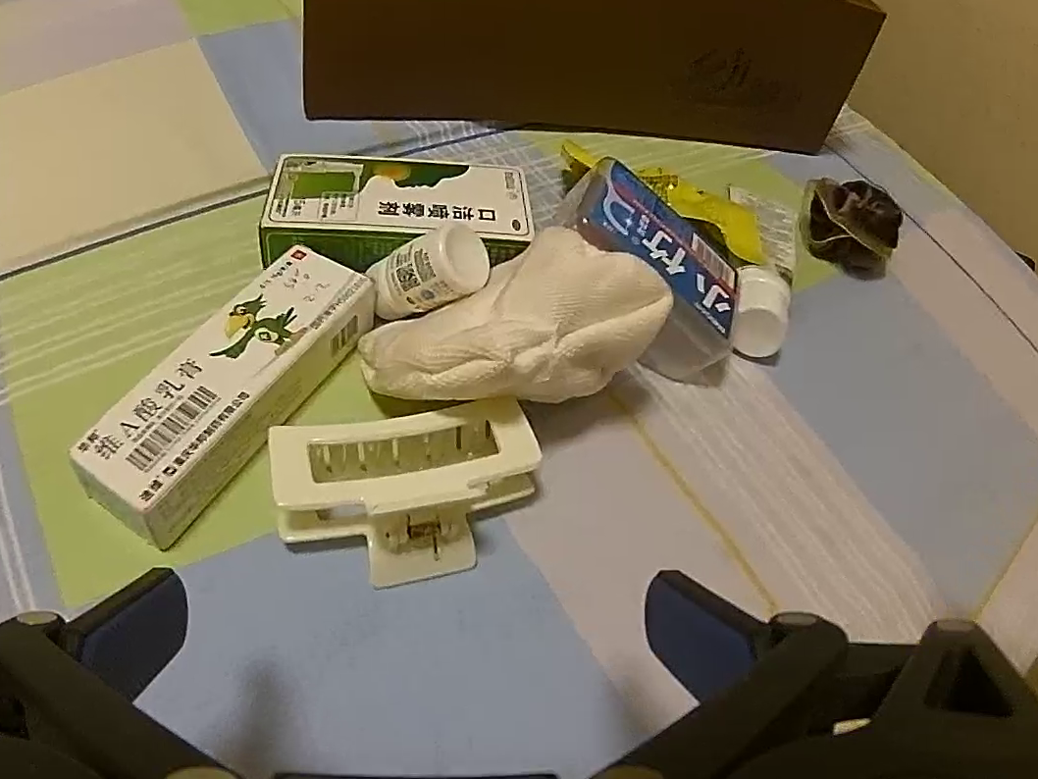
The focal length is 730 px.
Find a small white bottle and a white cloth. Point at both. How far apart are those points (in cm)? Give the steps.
Small white bottle: at (442, 265), depth ≈ 26.2 cm
White cloth: at (568, 314), depth ≈ 23.0 cm
Gap in the image plane ≈ 4.4 cm
Depth gap = 26.2 - 23.0 = 3.2 cm
Distance = sqrt(gap in the image plane^2 + depth gap^2) = sqrt(4.4^2 + 3.2^2) = 5.4 cm
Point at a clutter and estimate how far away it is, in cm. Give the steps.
Location: (398, 482)
Opposite edges: (400, 418), (420, 579)
Apparent size = sqrt((420 - 400)^2 + (579 - 418)^2) = 162 px
Real size ≈ 5.2 cm
Depth = focal length * real size / apparent size = 730 * 5.2 / 162 = 23.4 cm
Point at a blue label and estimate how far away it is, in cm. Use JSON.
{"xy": [628, 212], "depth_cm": 27.2}
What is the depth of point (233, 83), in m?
0.40
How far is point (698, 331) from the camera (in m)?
0.27
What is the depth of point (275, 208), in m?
0.30
